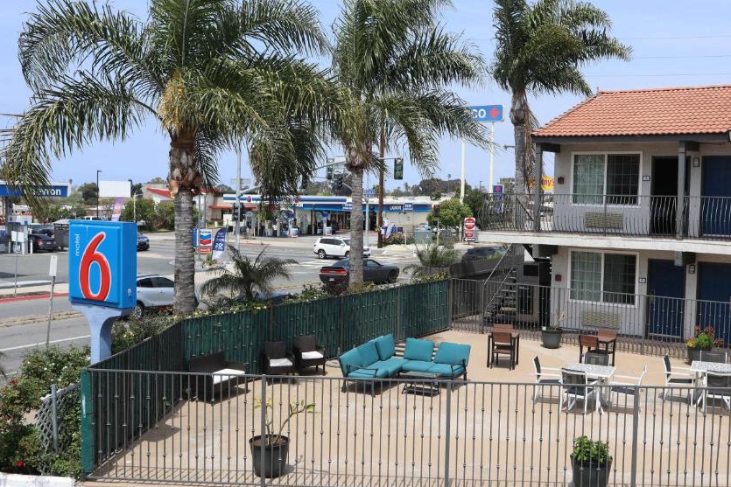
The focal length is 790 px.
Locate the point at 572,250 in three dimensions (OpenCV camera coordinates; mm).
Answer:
(5906, 201, 22315)

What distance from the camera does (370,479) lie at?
368 inches

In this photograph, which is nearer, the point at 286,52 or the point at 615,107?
the point at 286,52

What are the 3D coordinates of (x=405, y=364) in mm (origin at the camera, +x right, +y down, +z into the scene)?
(775, 2318, 15111)

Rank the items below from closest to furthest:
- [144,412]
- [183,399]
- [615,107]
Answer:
1. [144,412]
2. [183,399]
3. [615,107]

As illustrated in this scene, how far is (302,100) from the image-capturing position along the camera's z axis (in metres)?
15.1

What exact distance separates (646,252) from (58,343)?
16.3 m

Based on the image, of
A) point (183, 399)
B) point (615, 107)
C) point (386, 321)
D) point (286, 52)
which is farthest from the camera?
point (615, 107)

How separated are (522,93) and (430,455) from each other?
22087 millimetres

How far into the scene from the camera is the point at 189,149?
48.8 ft

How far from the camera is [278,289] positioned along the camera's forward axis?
28.8 meters

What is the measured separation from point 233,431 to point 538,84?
21.4m

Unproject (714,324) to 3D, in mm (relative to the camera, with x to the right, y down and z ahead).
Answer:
(9068, 2115, 20130)

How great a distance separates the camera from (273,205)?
56.0 feet

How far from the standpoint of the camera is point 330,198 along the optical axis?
75870mm

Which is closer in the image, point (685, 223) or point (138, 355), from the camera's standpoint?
point (138, 355)

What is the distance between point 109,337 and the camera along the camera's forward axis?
1106 cm

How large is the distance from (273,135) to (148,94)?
3404 millimetres

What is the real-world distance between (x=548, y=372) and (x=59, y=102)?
1008 centimetres

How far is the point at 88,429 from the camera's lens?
31.3 ft

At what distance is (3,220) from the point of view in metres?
72.7

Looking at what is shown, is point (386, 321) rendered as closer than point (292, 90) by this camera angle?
No

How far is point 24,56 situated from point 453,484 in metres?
10.5
